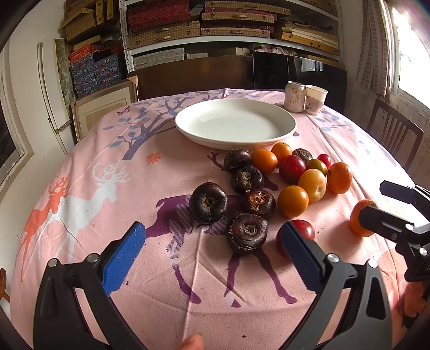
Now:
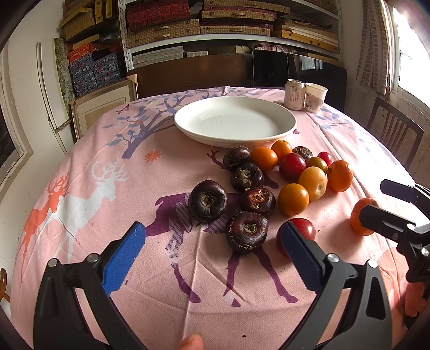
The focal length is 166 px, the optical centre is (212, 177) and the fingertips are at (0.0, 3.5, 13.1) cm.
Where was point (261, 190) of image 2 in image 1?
[261, 192]
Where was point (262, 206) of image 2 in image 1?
[262, 207]
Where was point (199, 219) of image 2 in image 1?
[200, 221]
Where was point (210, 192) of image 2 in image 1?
[210, 194]
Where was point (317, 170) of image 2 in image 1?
[316, 172]
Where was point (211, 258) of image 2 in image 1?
[211, 259]
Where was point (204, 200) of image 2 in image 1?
[205, 202]
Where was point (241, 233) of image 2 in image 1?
[242, 235]
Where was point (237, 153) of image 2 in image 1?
[238, 155]
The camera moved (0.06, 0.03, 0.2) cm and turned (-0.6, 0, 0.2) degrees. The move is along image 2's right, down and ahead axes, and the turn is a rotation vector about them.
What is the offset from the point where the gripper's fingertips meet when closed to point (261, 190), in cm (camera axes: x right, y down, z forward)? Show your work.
Same point in image 1: (261, 192)
Lens distortion: small
With the camera's turn undone = (261, 192) rotated by (0.6, 0, -0.2) degrees = (261, 190)
Parallax in x = 261 - 261 = 0 px, too small to triangulate
Depth ≈ 18.7 cm
Right of the camera = (x - centre x) * depth / focal length = (261 - 212) * 18.7 / 166 = 5.5 cm
Down from the camera = (y - centre y) * depth / focal length = (190 - 177) * 18.7 / 166 = 1.5 cm
Offset = (right, down, depth) - fingertips = (5.5, 1.5, 18.7) - (0.0, 3.5, 13.1) = (5.5, -2.0, 5.6) cm
Between the fingers? no
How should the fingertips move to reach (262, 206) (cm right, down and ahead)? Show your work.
Same point in image 1: (262, 207)
Lens distortion: small
With the camera's turn undone = (262, 207) rotated by (0.6, 0, -0.2) degrees = (262, 205)
Parallax in y = 205 - 206 = -1 px, too small to triangulate
Depth ≈ 17.1 cm
Right of the camera ≈ 5.4 cm
Down from the camera ≈ 3.1 cm
Offset = (right, down, depth) - fingertips = (5.4, 3.1, 17.1) - (0.0, 3.5, 13.1) = (5.4, -0.4, 4.0) cm
Between the fingers? no
